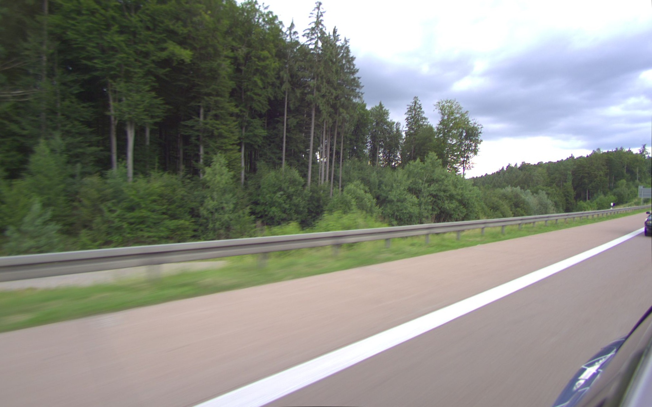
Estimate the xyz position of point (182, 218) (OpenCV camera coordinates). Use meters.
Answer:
(-14.26, 1.89, 34.53)

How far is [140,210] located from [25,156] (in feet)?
53.9

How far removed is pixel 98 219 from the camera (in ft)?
91.2

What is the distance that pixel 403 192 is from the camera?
2173 inches

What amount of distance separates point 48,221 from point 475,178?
6961 cm

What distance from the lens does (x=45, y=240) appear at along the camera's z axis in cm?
2467

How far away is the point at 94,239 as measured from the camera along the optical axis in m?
27.9

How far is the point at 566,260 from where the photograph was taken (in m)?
8.21

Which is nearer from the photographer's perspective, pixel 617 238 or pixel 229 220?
pixel 617 238

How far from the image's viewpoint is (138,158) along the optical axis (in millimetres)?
44124

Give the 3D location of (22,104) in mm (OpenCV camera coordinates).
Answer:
(-29895, -9127, 33753)

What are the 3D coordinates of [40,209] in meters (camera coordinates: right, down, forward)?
(-24.18, 0.80, 29.04)

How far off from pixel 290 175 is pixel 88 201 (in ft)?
81.8

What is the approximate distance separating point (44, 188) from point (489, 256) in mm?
34878

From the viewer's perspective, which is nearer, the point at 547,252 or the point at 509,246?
the point at 547,252

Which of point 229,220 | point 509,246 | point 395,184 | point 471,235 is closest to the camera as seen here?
point 509,246

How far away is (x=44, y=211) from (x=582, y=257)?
3215 centimetres

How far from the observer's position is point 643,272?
22.6 ft

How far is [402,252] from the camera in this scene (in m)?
9.01

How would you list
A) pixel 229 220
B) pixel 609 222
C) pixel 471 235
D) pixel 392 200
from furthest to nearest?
pixel 392 200 > pixel 229 220 > pixel 609 222 > pixel 471 235

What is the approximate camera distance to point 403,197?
54.3 m

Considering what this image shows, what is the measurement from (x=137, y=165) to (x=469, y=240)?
46.6 metres

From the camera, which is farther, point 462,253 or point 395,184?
point 395,184
